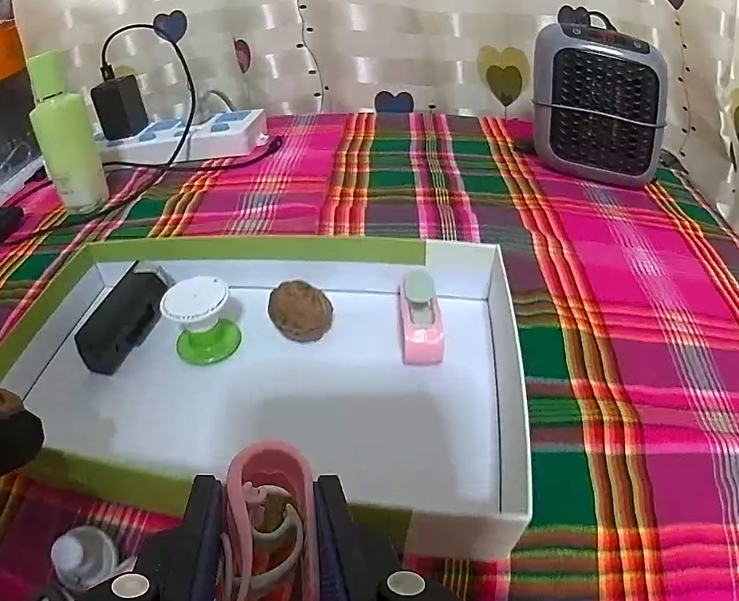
The z-distance from the camera to the spot at <538, 282> is 278 millimeters.
The z-distance from the camera to the spot at <356, 27> is 498 millimeters.
The z-distance from the camera to the spot at <375, 352> is 234 millimeters.
The z-distance from the camera to the spot at <261, 223> is 335 millimeters.
The z-distance from the camera to the spot at <660, 258> is 306 millimeters.
